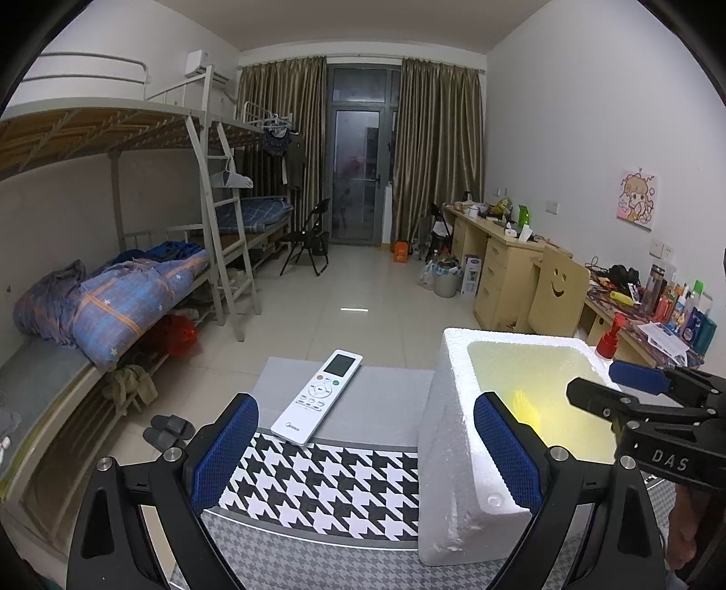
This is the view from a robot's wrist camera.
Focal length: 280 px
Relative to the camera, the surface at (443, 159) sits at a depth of 3.1 metres.
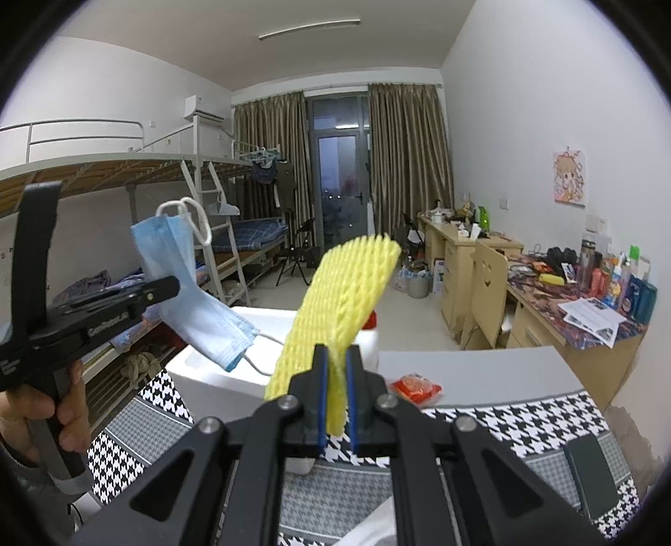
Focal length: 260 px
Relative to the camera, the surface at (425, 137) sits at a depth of 3.1 metres.
